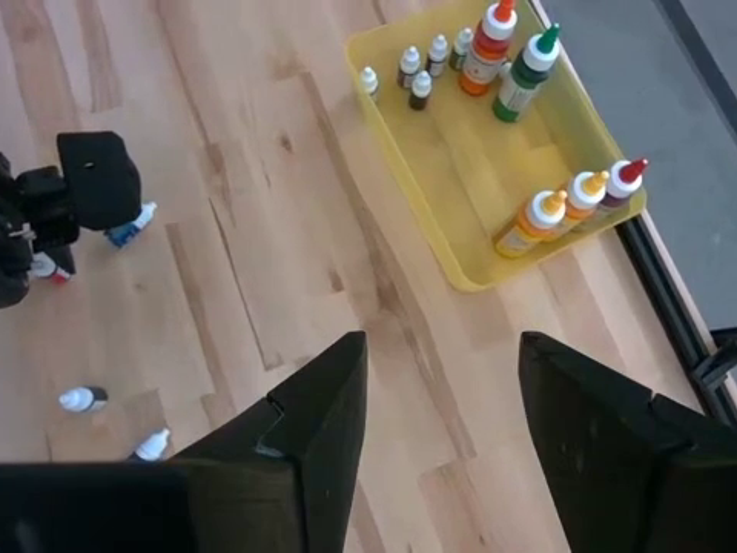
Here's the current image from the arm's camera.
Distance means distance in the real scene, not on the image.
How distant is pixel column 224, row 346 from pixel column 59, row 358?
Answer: approximately 13.4 cm
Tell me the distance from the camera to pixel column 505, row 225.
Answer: approximately 47.7 cm
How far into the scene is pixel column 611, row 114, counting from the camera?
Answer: approximately 150.1 cm
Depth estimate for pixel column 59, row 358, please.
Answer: approximately 43.1 cm
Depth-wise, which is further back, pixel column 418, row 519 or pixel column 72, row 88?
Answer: pixel column 72, row 88
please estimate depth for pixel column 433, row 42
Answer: approximately 47.1 cm
